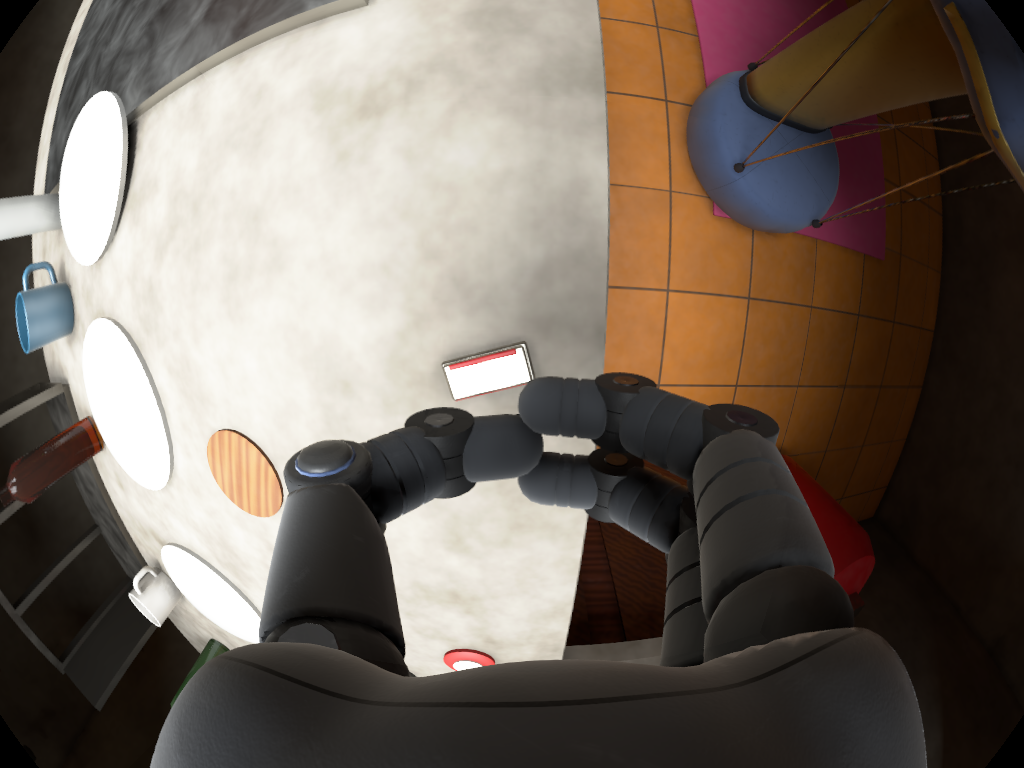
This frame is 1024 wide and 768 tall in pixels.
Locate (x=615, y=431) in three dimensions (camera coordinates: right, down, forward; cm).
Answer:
(3.3, 1.5, 11.4)

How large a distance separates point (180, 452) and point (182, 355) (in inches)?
5.09

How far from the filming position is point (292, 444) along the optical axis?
28.0 centimetres

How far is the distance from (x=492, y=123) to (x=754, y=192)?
96.5cm

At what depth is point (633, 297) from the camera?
42.48 inches

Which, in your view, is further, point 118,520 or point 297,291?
point 118,520

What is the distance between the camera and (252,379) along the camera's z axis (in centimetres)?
26.1

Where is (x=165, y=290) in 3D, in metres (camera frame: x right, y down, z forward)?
(-0.335, -0.090, 0.234)

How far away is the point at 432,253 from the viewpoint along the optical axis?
0.226 m

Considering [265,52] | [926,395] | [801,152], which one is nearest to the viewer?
[265,52]

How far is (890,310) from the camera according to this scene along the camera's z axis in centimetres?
100.6

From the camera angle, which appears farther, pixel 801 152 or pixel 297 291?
pixel 801 152

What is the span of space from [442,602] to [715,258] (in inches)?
46.79

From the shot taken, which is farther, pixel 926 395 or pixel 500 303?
pixel 926 395

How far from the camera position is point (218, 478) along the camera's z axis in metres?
0.296

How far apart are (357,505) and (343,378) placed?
0.665 feet

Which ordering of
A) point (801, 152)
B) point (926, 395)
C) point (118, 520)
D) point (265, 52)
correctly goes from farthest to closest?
point (926, 395) → point (801, 152) → point (118, 520) → point (265, 52)

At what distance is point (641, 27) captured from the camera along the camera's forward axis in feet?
2.465

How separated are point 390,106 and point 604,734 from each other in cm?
28.9

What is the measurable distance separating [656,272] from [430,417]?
1101 mm

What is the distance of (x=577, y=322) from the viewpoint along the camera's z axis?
238 mm

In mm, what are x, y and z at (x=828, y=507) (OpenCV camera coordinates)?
(1020, 398, 825)

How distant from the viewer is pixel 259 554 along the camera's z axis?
339 mm
